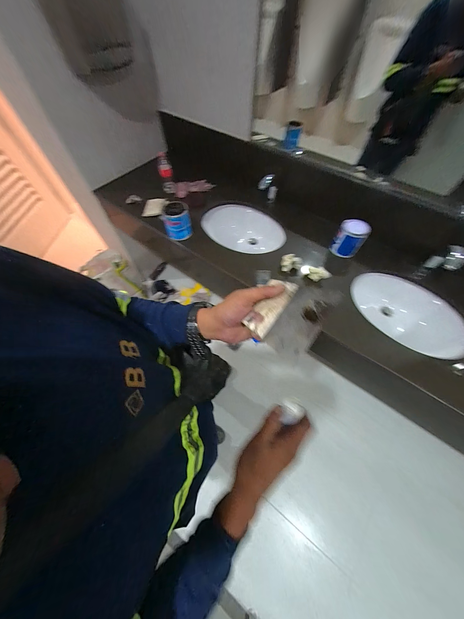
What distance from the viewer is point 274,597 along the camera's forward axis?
983 mm

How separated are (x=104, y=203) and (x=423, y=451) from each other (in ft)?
7.92

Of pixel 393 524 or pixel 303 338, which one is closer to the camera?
pixel 303 338

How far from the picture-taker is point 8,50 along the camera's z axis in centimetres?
75.8

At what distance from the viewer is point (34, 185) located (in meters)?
1.76

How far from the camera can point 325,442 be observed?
1.39 m

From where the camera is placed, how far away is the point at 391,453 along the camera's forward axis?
1.28 metres

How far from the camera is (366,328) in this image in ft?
2.61

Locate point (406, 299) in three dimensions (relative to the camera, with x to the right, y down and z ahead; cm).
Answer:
(81.0, -4.9, 94.8)

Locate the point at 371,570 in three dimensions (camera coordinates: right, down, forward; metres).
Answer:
(0.680, 1.266, 0.990)

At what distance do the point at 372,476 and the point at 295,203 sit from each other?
5.434 ft

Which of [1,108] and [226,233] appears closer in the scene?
[226,233]

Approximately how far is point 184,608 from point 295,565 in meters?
1.29

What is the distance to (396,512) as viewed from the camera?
3.658ft

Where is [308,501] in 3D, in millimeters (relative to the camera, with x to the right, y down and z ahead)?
(452, 1136, 1208)

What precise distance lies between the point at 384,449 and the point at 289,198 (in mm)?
1634

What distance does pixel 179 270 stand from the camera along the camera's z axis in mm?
1894

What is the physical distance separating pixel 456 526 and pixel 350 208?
176.1cm

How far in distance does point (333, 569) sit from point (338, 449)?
0.53 m

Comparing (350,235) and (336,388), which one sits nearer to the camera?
(350,235)

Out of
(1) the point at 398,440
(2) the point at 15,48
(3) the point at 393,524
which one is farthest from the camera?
(1) the point at 398,440

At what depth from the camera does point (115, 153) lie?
1.17m

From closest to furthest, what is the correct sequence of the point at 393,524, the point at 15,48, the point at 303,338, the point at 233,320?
the point at 303,338 → the point at 233,320 → the point at 15,48 → the point at 393,524
